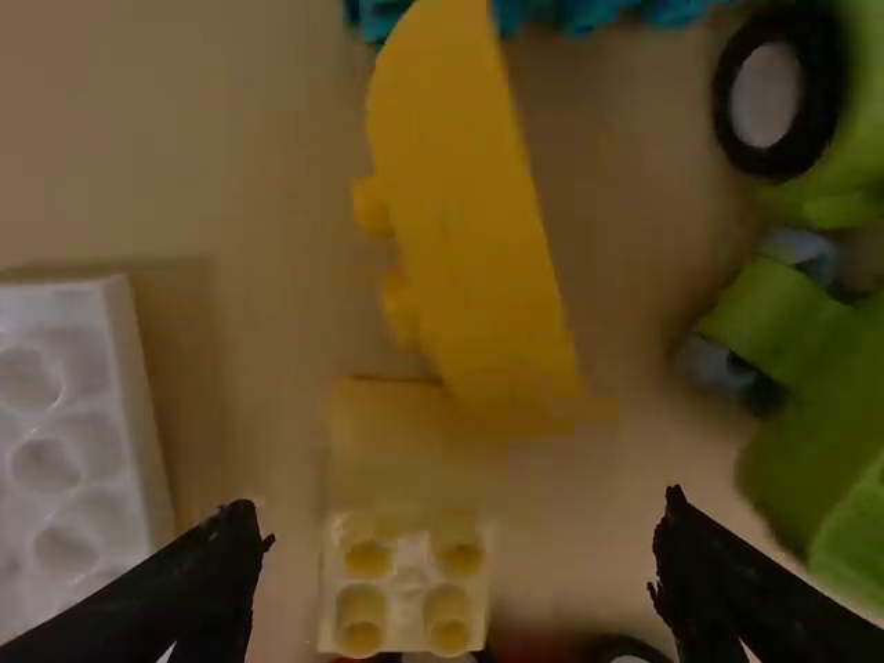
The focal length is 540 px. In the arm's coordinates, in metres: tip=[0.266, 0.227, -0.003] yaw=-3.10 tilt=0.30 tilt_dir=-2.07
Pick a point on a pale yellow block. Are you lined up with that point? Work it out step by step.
Pale yellow block: at (405, 587)
Going straight down, the gripper lands at: (441, 479)
Gap right in the picture: about -0.009 m
Gap up in the picture: about -0.020 m
Picture right, in the arm's axes = (cos(yaw), sin(yaw)) = (cos(-3.10), sin(-3.10)) = (-0.999, -0.042)
Picture up, in the arm's axes = (-sin(yaw), cos(yaw)) = (0.042, -0.999)
Move = gap right * picture right + gap up * picture up = -0.009 * (-0.999, -0.042) + (-0.020) * (0.042, -0.999) = (0.008, 0.020) m
New position = tip + move = (0.266, 0.227) + (0.008, 0.020) = (0.274, 0.247) m
Distance to move = sqrt(0.008^2 + 0.020^2) = 0.022 m
Lined up (within 0.02 m)? 0.022 >= 0.02, so no
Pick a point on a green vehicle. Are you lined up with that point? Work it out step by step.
Green vehicle: at (814, 387)
Going straight down, the gripper lands at: (441, 479)
Gap right in the picture: about 0.065 m
Gap up in the picture: about 0.024 m
Picture right, in the arm's axes = (cos(yaw), sin(yaw)) = (cos(-3.10), sin(-3.10)) = (-0.999, -0.042)
Picture up, in the arm's axes = (-sin(yaw), cos(yaw)) = (0.042, -0.999)
Move = gap right * picture right + gap up * picture up = 0.065 * (-0.999, -0.042) + 0.024 * (0.042, -0.999) = (-0.064, -0.027) m
New position = tip + move = (0.266, 0.227) + (-0.064, -0.027) = (0.202, 0.200) m
Distance to move = sqrt((-0.064)^2 + (-0.027)^2) = 0.069 m
Lined up (within 0.02 m)? 0.069 >= 0.02, so no
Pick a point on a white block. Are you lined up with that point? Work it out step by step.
White block: at (69, 441)
Going straight down, the gripper lands at: (441, 479)
Gap right in the picture: about -0.070 m
Gap up in the picture: about 0.014 m
Picture right, in the arm's axes = (cos(yaw), sin(yaw)) = (cos(-3.10), sin(-3.10)) = (-0.999, -0.042)
Picture up, in the arm's axes = (-sin(yaw), cos(yaw)) = (0.042, -0.999)
Move = gap right * picture right + gap up * picture up = -0.070 * (-0.999, -0.042) + 0.014 * (0.042, -0.999) = (0.071, -0.011) m
New position = tip + move = (0.266, 0.227) + (0.071, -0.011) = (0.337, 0.216) m
Distance to move = sqrt(0.071^2 + (-0.011)^2) = 0.072 m
Lined up (within 0.02 m)? 0.072 >= 0.02, so no
